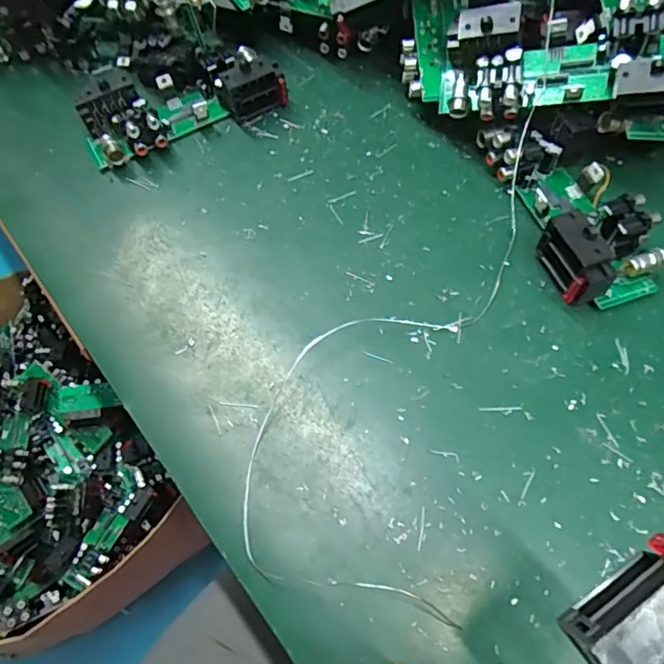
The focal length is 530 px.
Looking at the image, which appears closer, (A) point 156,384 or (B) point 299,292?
(A) point 156,384

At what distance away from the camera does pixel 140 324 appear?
29.4 cm

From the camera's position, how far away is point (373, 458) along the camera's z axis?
0.258 m

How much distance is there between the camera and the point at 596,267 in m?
0.267

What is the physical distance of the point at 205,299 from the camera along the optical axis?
305 millimetres

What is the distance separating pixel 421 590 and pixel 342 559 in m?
0.037

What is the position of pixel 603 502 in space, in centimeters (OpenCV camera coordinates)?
(12.5, 7.9, 24.3)

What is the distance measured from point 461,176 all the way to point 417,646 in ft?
0.863

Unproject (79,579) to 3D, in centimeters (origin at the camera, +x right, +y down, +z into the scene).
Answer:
(-30.0, 29.4, 62.6)

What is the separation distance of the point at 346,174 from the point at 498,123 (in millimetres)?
99

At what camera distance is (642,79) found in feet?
0.902

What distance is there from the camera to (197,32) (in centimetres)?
37.9

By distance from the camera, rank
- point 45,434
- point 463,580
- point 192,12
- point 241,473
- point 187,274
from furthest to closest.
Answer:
1. point 45,434
2. point 192,12
3. point 187,274
4. point 241,473
5. point 463,580

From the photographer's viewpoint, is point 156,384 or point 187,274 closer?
point 156,384

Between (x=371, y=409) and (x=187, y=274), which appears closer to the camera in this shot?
(x=371, y=409)

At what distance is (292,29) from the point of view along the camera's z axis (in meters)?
0.397

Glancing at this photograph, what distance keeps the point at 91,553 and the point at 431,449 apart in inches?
22.08

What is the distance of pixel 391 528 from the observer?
243 millimetres

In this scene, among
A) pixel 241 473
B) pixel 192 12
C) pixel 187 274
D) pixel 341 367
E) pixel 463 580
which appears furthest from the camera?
pixel 192 12

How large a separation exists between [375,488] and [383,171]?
0.201 metres

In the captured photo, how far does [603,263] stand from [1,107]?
1.373ft

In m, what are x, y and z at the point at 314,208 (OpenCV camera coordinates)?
(-0.011, -0.078, 0.331)

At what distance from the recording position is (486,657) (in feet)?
0.715
